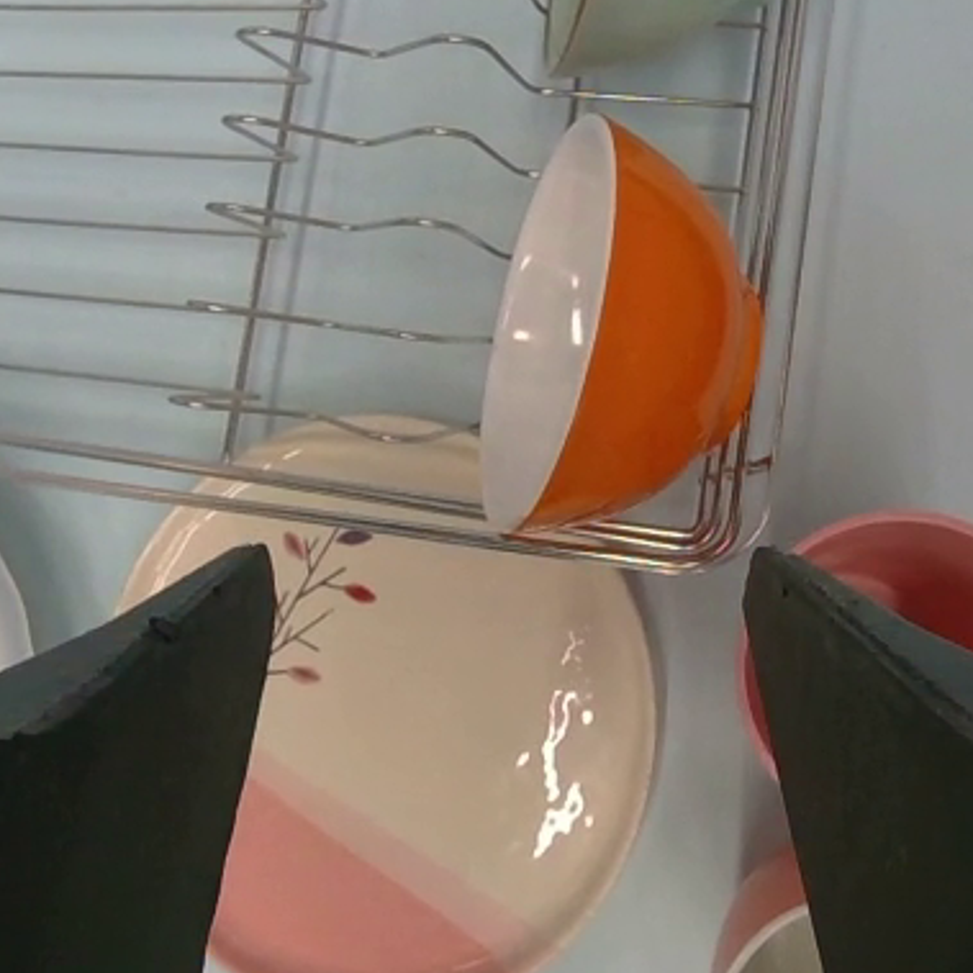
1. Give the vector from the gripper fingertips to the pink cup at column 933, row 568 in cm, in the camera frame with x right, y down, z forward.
(12.0, 2.1, 12.7)
